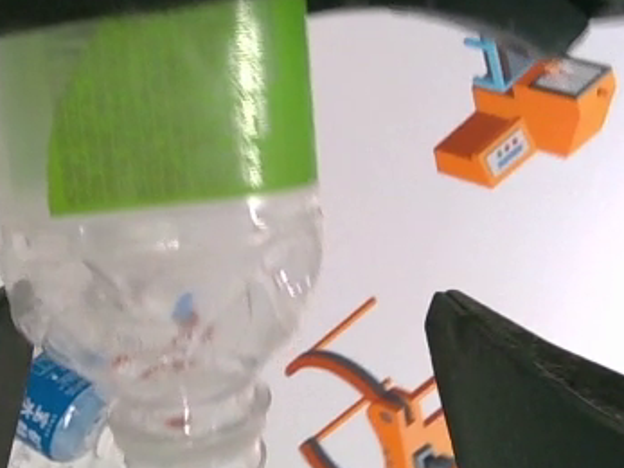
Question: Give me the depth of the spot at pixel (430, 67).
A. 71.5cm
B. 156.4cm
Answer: A

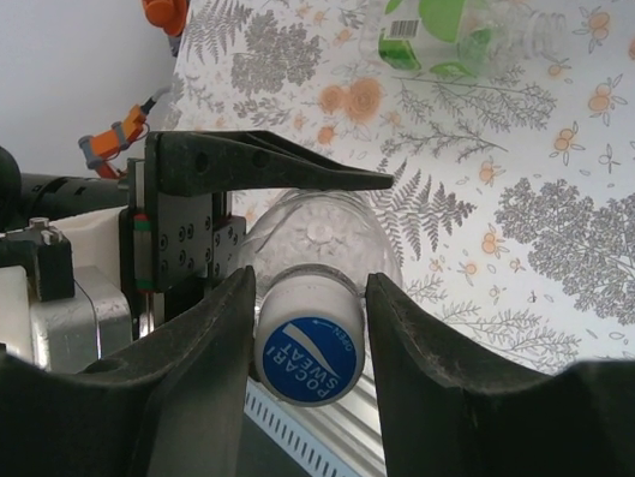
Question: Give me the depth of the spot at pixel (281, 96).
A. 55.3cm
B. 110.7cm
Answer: A

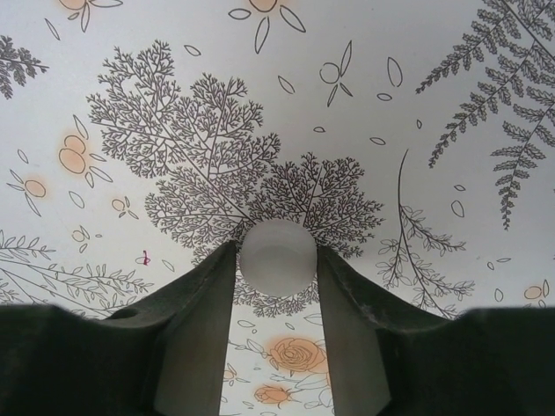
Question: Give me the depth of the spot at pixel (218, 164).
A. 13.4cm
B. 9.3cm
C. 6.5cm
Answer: A

